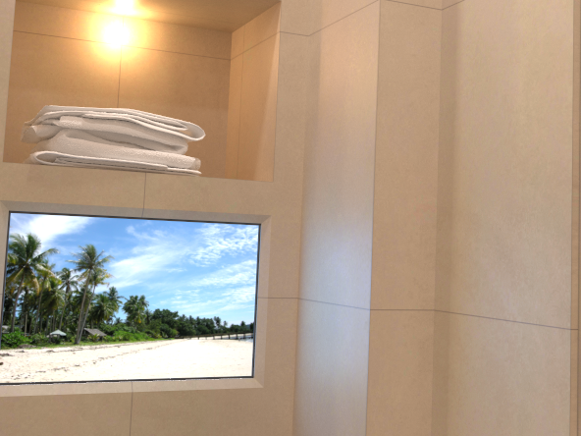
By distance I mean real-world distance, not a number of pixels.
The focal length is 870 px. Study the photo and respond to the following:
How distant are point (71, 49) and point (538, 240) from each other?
4.44 feet

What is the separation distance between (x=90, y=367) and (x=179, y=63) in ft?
2.89

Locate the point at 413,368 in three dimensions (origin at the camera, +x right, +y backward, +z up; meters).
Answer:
(0.25, -1.79, -0.31)

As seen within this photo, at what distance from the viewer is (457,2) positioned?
178 centimetres

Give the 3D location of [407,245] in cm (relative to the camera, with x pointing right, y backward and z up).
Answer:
(24, -179, -6)

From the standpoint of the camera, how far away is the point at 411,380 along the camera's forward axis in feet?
5.86

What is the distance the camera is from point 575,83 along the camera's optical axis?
143 cm

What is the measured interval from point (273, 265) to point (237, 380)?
0.28 m

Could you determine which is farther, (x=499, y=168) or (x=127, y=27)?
(x=127, y=27)

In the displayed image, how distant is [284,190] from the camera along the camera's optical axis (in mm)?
2091

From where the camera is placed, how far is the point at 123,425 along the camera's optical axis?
194cm

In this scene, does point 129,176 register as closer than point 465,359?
No

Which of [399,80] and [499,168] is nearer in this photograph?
[499,168]

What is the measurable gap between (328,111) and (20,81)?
81 centimetres

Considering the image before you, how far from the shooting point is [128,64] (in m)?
2.33

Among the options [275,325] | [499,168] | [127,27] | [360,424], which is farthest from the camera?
[127,27]

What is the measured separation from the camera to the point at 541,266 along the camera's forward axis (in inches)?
58.8

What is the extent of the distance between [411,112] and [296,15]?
0.48 m

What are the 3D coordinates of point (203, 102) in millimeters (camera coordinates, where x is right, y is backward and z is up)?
(-240, -2408, 319)

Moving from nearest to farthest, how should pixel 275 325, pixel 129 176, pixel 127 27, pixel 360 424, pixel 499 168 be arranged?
pixel 499 168
pixel 360 424
pixel 129 176
pixel 275 325
pixel 127 27

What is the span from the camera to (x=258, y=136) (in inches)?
86.3

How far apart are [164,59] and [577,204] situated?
1.31 meters

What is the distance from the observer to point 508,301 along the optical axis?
1.58m
